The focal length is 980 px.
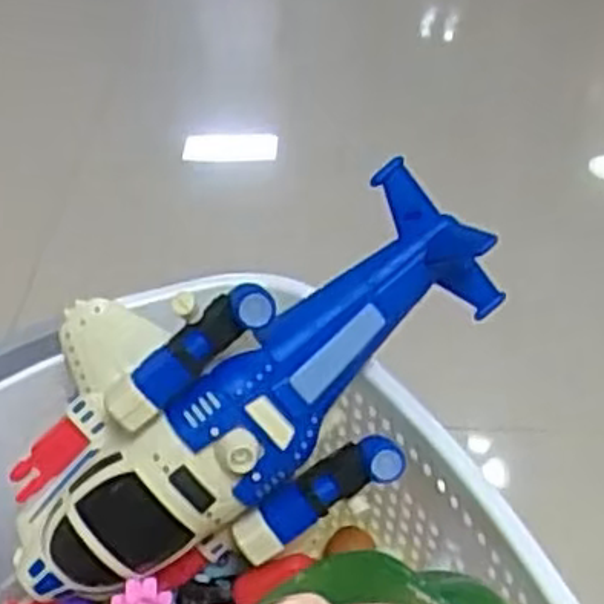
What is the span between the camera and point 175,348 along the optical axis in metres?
0.464

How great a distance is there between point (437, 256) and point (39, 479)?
235 mm

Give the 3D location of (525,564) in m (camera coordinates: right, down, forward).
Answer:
(0.098, 0.116, 0.428)

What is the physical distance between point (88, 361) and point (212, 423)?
0.259 feet

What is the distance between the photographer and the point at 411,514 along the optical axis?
0.523 meters

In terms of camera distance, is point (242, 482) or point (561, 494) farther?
point (561, 494)

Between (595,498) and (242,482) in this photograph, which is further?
(595,498)

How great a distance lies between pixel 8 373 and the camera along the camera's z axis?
0.525m

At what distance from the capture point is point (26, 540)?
0.498 meters

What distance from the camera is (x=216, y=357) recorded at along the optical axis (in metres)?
0.470

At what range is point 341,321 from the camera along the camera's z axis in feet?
1.600

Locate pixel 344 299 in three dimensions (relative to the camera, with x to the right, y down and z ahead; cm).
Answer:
(2.1, 0.0, 49.7)

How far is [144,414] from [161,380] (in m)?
0.019

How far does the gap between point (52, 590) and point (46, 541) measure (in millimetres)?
26

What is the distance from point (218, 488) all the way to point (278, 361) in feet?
0.224

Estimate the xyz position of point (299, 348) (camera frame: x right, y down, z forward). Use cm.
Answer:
(-0.1, 2.4, 48.1)

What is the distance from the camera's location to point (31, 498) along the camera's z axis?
0.500 meters

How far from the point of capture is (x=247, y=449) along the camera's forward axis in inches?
17.91

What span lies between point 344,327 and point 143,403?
10.4 cm

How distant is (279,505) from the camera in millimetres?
490
